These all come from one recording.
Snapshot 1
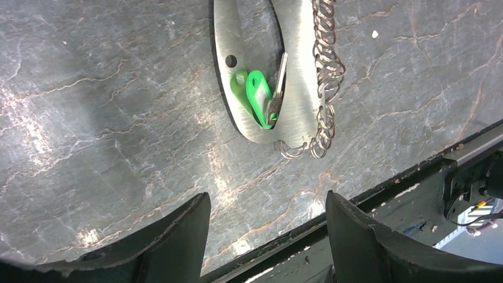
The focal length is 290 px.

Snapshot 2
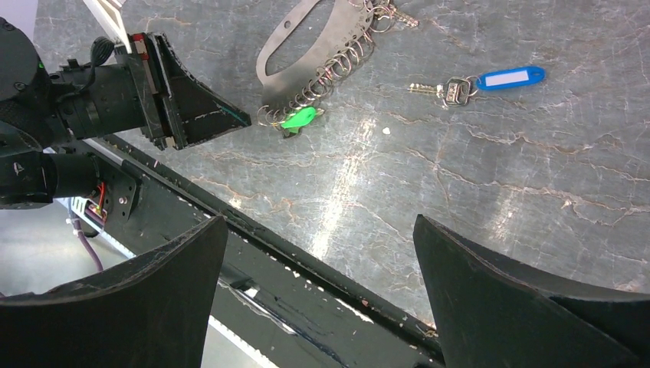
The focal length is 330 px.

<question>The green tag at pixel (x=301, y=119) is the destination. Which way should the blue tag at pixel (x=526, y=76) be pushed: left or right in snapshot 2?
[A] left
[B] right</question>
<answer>[A]</answer>
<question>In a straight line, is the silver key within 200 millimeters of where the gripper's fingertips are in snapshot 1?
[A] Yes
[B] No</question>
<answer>[A]</answer>
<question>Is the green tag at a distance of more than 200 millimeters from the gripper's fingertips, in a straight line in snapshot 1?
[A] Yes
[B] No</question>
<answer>[B]</answer>
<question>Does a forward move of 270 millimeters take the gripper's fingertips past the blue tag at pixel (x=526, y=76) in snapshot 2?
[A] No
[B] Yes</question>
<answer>[B]</answer>
